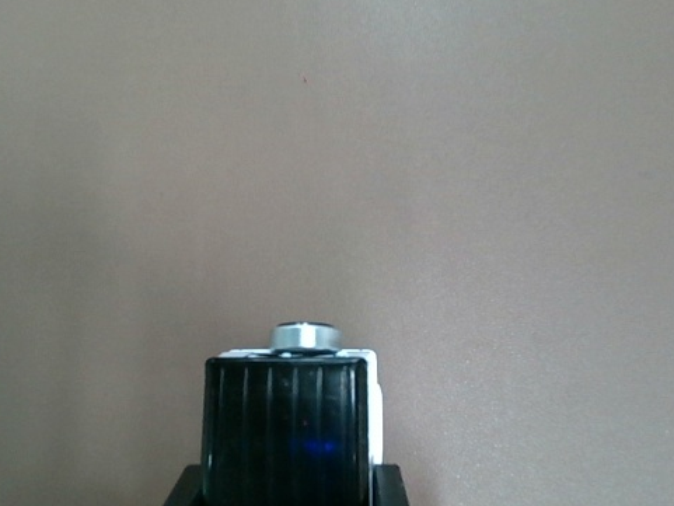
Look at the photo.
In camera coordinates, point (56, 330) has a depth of 7.5 in.
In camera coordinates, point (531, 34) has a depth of 8.6 in.
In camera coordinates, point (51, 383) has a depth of 7.3 in.
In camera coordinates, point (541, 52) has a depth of 8.5 in.
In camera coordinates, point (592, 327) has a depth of 7.3 in.
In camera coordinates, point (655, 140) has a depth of 8.1 in.
